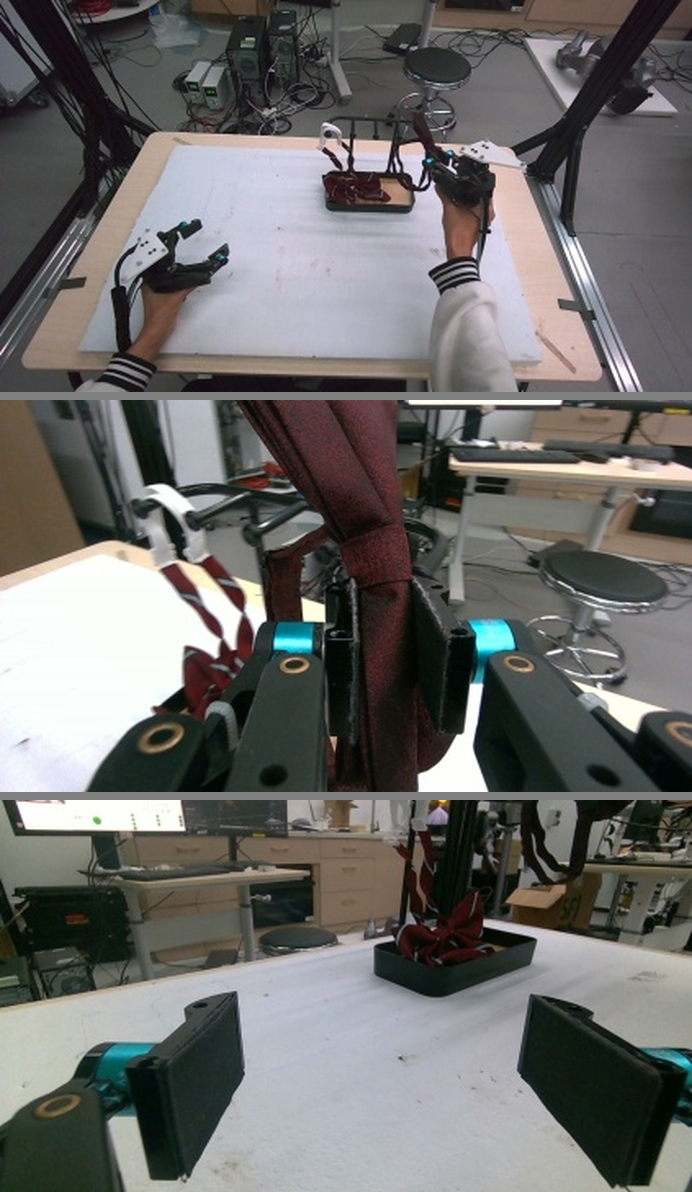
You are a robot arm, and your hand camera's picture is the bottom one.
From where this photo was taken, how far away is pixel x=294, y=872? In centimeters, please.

The depth is 164.3cm.

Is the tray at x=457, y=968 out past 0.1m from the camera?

yes

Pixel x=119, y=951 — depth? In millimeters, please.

Close to 2256mm.

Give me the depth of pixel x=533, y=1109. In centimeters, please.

Depth: 19.1cm.

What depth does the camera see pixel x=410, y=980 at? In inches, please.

13.6in, roughly.

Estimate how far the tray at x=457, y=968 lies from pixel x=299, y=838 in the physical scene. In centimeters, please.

Roughly 261.6cm.

